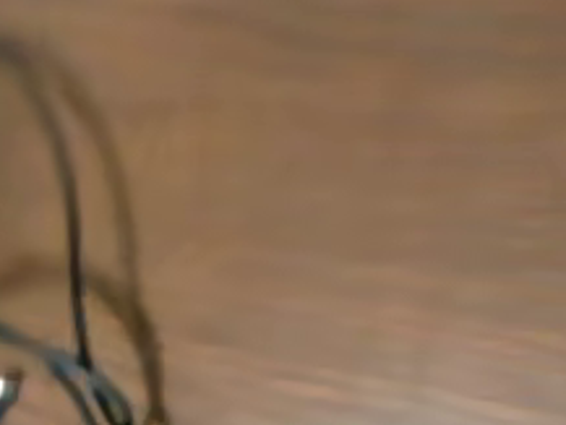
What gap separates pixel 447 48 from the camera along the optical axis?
28.2 centimetres

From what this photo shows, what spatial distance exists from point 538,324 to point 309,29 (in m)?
0.129

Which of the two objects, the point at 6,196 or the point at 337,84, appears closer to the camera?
the point at 337,84

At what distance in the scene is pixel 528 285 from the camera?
0.865 ft

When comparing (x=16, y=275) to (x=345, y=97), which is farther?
(x=16, y=275)

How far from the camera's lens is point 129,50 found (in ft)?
1.113

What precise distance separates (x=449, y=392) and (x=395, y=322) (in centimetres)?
3.0

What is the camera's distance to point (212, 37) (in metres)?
0.322

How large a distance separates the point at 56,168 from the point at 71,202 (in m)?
0.016

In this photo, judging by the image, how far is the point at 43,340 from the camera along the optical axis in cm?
34.9

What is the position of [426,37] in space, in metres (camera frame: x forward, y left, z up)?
(0.285, -0.048, 0.057)

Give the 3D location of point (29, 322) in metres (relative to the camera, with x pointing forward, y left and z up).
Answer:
(0.352, 0.104, -0.046)

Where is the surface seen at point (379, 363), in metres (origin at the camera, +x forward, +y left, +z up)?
(0.283, -0.033, -0.052)

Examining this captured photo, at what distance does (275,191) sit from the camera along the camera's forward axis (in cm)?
30.6

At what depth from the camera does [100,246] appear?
339 mm

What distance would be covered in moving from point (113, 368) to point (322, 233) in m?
0.103

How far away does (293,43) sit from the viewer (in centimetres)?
30.7

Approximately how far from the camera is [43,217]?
0.353m

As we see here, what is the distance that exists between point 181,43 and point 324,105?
0.214ft

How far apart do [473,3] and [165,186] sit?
13.0cm
